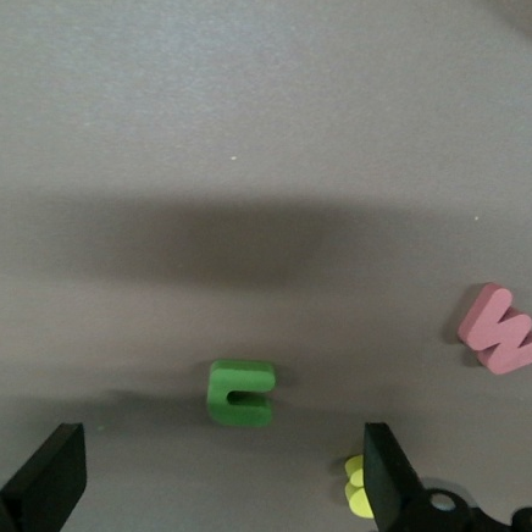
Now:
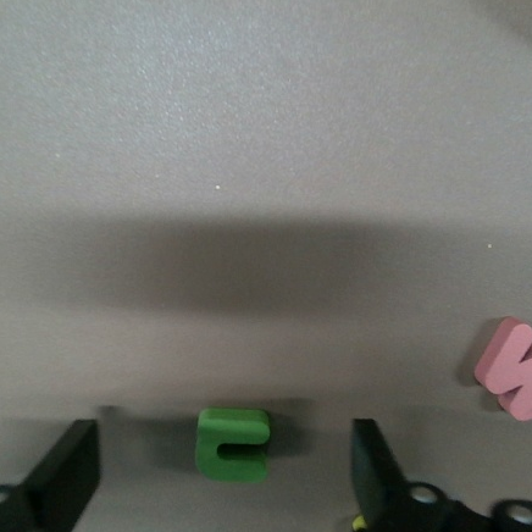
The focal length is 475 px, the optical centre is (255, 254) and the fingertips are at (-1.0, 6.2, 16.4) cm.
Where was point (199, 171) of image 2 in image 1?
[217, 142]
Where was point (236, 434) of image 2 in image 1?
[244, 383]
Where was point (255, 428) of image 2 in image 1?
[262, 378]
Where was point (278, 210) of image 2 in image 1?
[288, 180]
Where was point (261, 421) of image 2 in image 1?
[267, 372]
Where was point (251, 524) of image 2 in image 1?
[255, 464]
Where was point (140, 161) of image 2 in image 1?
[163, 132]
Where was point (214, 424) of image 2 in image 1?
[224, 373]
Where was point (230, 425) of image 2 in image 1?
[238, 375]
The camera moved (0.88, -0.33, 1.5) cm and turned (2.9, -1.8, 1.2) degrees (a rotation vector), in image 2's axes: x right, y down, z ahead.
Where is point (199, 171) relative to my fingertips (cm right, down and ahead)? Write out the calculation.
Same point in image 1: (217, 142)
Lens distortion: small
With the camera's turn undone = (217, 142) rotated by (-2.9, 1.8, -1.2) degrees = (230, 168)
Disparity in x = 230 − 199 = 31 px
Pixels from centre = 230 − 255 = -25 px
Depth = (focal length × move right − pixels from centre × move ahead) / disparity = (475 × 0.88 − (-25) × 1.5) / 31 = (418 − (-37.5)) / 31 = 455.5 / 31 = 14.7 cm
Right of the camera = (x − centre x) × depth / focal length = (199 − 255) × 14.7 / 475 = -1.7 cm
Down from the camera = (y − centre y) × depth / focal length = (171 − 254) × 14.7 / 475 = -2.6 cm
Offset = (right, down, depth) − fingertips = (-1.7, -2.6, 14.7) − (-1.0, 6.2, 16.4) = (-0.7, -8.8, -1.7) cm
Would the fingertips close on that exact spot? no
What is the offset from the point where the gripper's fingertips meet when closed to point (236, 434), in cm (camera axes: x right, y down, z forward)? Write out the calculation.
Same point in image 1: (244, 383)
Lens distortion: small
With the camera's turn undone = (244, 383) rotated by (-2.9, 1.8, -1.2) degrees = (262, 409)
Disparity in x = 262 − 236 = 26 px
Pixels from centre = 262 − 255 = 7 px
Depth = (focal length × move right − pixels from centre × move ahead) / disparity = (475 × 0.88 − 7 × 1.5) / 26 = (418 − 10.5) / 26 = 407.5 / 26 = 15.7 cm
Right of the camera = (x − centre x) × depth / focal length = (236 − 255) × 15.7 / 475 = -0.6 cm
Down from the camera = (y − centre y) × depth / focal length = (434 − 254) × 15.7 / 475 = 5.9 cm
Offset = (right, down, depth) − fingertips = (-0.6, 5.9, 15.7) − (-1.0, 6.2, 16.4) = (0.4, -0.3, -0.7) cm
Would the fingertips close on that exact spot? yes
